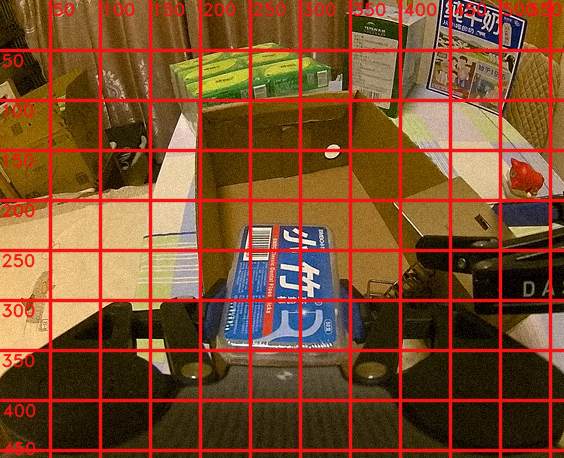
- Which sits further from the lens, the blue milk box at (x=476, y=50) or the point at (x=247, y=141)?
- The blue milk box at (x=476, y=50)
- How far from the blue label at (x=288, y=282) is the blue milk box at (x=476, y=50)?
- 0.749 meters
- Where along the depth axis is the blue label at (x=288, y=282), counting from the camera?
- 0.136 meters
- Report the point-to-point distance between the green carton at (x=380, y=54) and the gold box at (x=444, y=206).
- 0.434 meters
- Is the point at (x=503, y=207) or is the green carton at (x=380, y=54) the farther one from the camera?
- The green carton at (x=380, y=54)
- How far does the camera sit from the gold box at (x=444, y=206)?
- 0.181 meters
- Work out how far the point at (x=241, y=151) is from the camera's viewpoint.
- 0.389 meters
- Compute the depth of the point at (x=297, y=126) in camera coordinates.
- 0.374 meters
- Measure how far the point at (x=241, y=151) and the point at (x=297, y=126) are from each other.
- 0.082 meters
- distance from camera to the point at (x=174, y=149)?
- 0.501 meters
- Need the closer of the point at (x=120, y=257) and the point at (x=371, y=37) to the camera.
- The point at (x=371, y=37)
